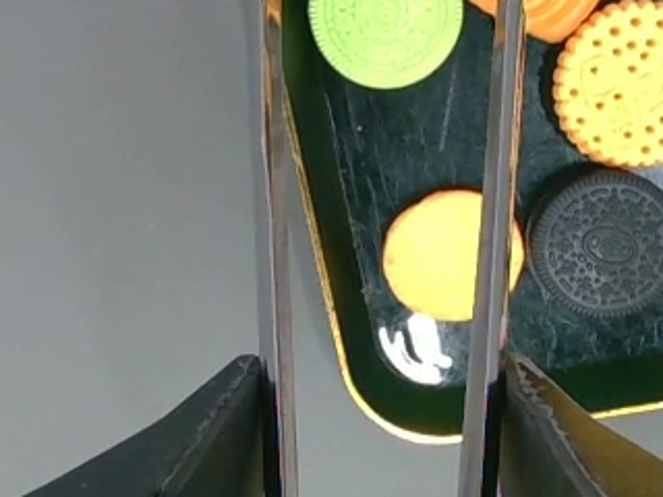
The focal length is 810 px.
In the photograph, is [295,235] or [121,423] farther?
[121,423]

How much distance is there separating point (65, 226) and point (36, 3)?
0.231 ft

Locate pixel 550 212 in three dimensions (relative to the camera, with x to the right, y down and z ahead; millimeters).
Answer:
(65, -11, 239)

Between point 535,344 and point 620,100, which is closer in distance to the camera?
point 620,100

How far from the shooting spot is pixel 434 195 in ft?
0.807

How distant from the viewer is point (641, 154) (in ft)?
0.763

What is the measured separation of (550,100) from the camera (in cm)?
24.1

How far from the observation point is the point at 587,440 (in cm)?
10.0

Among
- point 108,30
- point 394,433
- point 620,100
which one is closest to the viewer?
point 620,100

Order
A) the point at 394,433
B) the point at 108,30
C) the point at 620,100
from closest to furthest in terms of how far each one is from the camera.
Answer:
1. the point at 620,100
2. the point at 108,30
3. the point at 394,433

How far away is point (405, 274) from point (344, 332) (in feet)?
0.085

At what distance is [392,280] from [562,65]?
8.2 cm

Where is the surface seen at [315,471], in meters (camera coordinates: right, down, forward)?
(-0.005, 0.079, 0.285)

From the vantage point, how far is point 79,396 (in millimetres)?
286

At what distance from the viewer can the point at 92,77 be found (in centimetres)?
25.8

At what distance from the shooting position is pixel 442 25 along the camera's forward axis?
0.233m

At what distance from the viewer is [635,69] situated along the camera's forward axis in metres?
0.227

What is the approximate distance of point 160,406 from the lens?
11.20 inches

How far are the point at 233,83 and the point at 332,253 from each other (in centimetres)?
6.1

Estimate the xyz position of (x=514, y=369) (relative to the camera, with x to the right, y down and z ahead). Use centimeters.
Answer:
(3.1, 2.0, 13.4)

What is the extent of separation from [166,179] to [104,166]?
20mm

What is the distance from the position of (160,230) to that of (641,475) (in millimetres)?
204

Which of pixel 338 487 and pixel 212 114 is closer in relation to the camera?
pixel 212 114
